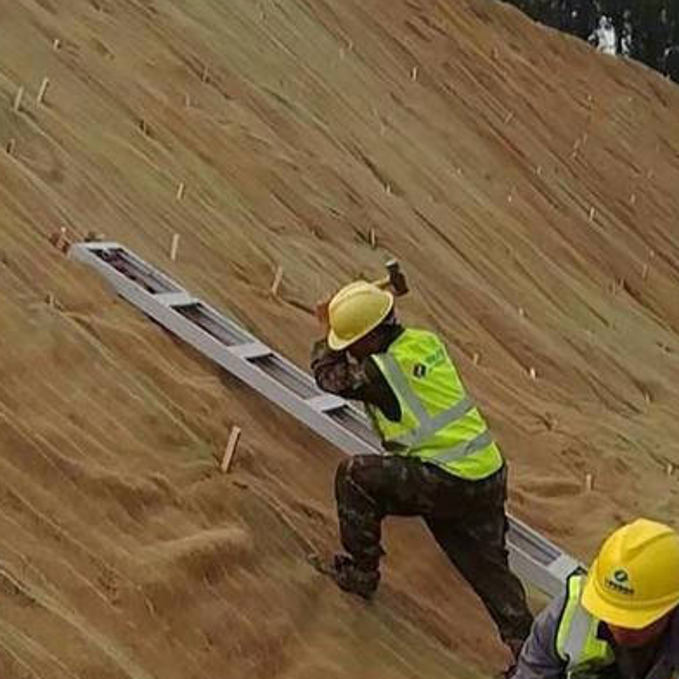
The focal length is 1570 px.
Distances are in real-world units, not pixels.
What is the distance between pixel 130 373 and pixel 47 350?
0.42 m

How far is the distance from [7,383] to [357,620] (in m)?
1.75

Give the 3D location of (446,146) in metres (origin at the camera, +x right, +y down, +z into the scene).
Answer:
(1.01, -1.83, 15.12)

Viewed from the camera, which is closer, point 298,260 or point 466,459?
point 466,459

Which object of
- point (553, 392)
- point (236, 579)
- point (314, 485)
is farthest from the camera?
point (553, 392)

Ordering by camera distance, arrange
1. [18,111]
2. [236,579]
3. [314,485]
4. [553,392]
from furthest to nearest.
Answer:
1. [553,392]
2. [18,111]
3. [314,485]
4. [236,579]

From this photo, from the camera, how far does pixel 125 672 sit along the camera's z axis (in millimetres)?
5055

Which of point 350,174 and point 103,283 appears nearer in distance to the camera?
point 103,283

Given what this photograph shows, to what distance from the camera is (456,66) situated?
56.9 feet

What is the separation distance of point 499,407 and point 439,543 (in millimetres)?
3148

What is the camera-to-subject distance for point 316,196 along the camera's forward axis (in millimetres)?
11473

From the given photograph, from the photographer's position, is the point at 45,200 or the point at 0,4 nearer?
the point at 45,200

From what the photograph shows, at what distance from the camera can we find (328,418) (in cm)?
730

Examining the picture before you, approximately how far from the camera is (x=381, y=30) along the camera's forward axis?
1687 centimetres

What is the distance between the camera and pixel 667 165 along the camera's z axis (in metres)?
19.3

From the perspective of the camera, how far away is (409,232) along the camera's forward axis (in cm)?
1218

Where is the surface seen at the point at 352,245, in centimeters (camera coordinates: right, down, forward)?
(9, -67, 1121)

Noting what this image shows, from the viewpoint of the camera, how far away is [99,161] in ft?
30.8

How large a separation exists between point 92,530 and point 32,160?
11.4 ft

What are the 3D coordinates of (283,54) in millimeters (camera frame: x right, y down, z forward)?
(-503, -2524, 14096)

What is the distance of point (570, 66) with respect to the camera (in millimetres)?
20437

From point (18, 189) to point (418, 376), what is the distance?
297 cm

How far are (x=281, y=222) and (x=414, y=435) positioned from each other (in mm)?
4566
